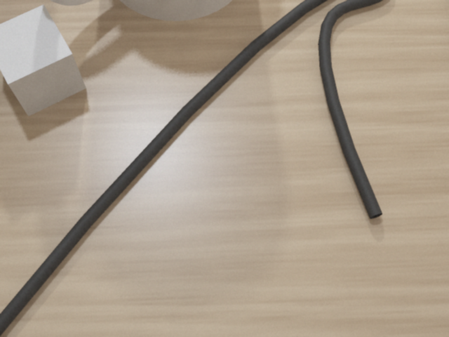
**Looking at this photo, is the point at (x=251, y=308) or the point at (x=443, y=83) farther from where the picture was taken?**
the point at (x=443, y=83)

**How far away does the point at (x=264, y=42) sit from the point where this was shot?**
about 294 mm

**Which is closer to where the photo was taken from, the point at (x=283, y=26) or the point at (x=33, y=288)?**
the point at (x=33, y=288)

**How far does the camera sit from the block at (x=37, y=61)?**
about 261 mm

